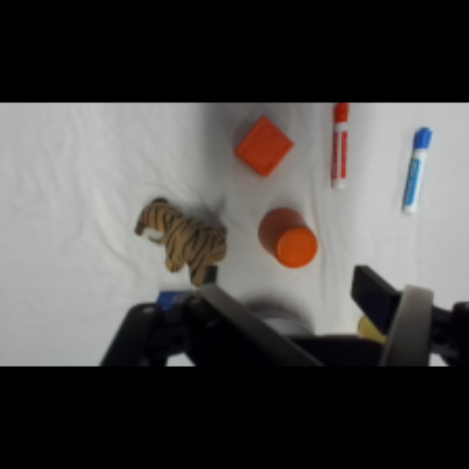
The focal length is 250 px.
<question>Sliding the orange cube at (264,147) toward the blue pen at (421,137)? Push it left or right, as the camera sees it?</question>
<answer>right</answer>
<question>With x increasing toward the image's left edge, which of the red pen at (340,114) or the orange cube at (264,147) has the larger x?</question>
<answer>the orange cube</answer>
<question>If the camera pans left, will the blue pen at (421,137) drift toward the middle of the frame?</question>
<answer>no</answer>
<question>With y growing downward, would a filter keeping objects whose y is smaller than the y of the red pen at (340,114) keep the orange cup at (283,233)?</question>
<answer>no</answer>
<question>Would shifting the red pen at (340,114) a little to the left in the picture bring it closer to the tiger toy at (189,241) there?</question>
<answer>yes</answer>
